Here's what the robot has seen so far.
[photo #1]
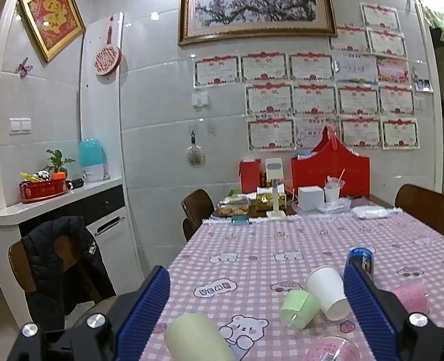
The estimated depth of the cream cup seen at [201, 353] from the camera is 0.8 feet.
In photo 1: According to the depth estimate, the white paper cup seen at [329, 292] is 1.2 feet from the camera.
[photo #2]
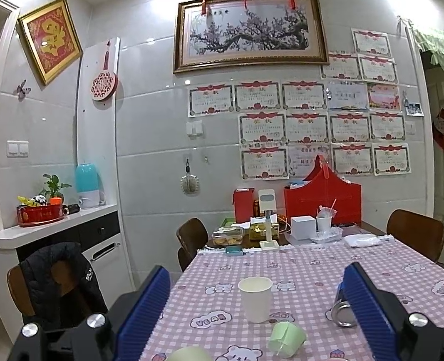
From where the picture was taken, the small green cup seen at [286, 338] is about 1.2 feet away.
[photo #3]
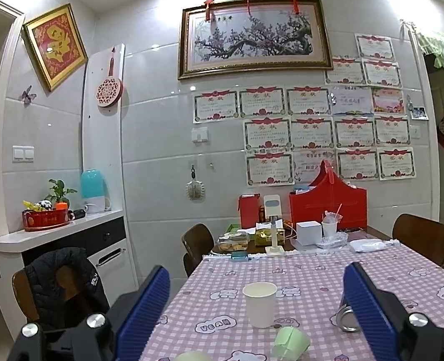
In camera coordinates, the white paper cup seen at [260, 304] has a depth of 1.5 feet.
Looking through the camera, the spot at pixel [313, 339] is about 1.3 feet away.
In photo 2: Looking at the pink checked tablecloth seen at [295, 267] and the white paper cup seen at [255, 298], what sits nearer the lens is the white paper cup.
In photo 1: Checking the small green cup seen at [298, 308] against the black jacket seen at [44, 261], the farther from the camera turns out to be the black jacket.
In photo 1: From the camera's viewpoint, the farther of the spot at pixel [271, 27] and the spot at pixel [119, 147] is the spot at pixel [119, 147].
